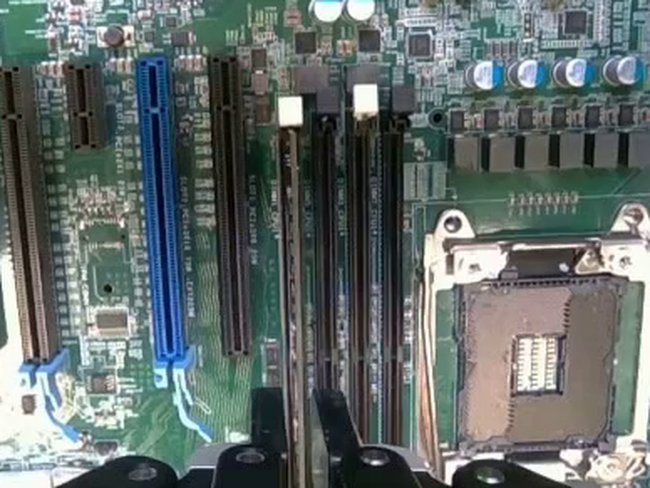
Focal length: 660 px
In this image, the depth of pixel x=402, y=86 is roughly one hundred eighty millimetres.
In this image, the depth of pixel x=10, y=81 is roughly one hundred seventy-eight millimetres.
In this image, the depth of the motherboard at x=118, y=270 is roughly two hundred one millimetres.
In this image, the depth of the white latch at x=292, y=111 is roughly one hundred seventy-eight millimetres.
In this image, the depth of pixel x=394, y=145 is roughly one hundred ninety-seven millimetres.
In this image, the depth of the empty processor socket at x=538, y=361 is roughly two hundred twenty-two millimetres.
